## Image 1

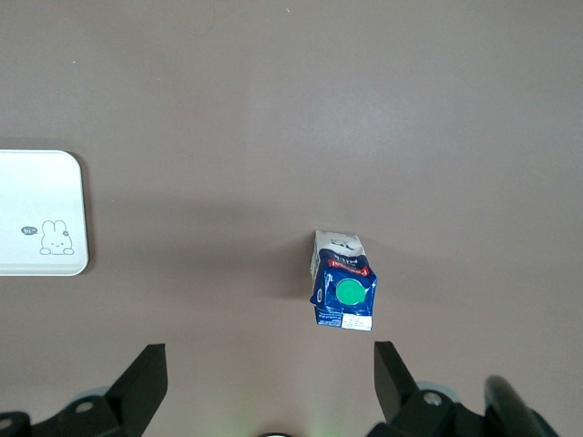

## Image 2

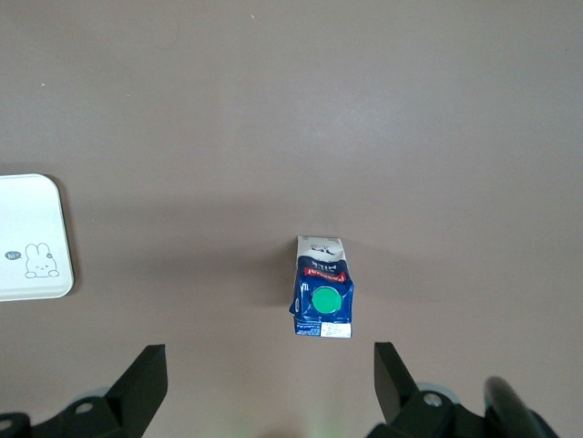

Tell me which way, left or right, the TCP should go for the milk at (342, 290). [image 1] Right
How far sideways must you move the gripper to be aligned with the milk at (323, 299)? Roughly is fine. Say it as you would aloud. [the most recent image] Right forty-nine millimetres
